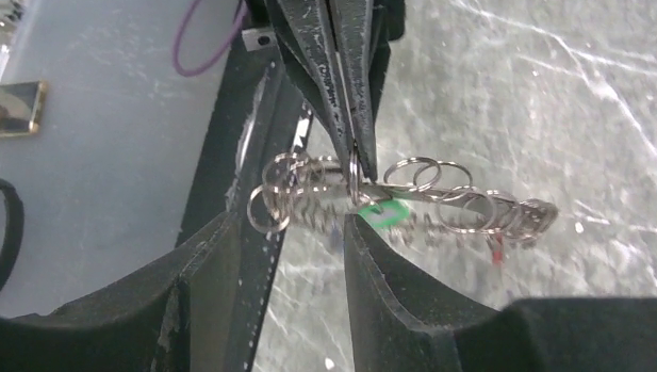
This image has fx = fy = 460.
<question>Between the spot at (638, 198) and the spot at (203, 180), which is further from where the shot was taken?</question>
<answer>The spot at (203, 180)</answer>
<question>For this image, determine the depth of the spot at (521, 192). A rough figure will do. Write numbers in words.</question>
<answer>Forty-one centimetres</answer>
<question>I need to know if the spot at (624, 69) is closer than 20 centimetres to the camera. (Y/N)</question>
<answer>N</answer>
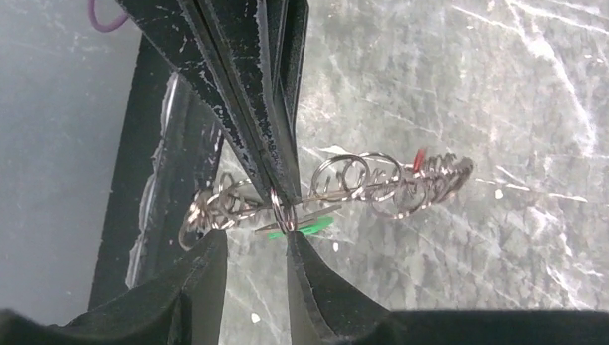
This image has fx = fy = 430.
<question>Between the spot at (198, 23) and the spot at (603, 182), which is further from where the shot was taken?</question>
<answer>The spot at (603, 182)</answer>
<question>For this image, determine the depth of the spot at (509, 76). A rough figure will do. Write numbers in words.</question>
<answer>Thirty-seven centimetres</answer>
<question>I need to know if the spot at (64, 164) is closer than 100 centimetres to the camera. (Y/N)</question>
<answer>Y</answer>
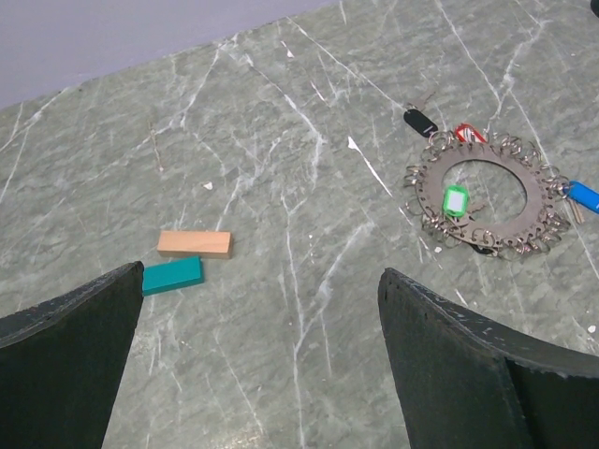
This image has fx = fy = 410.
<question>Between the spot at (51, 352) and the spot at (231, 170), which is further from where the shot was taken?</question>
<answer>The spot at (231, 170)</answer>
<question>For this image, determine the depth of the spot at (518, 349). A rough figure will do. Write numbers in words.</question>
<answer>Eight centimetres</answer>
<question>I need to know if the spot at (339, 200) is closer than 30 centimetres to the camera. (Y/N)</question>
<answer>N</answer>
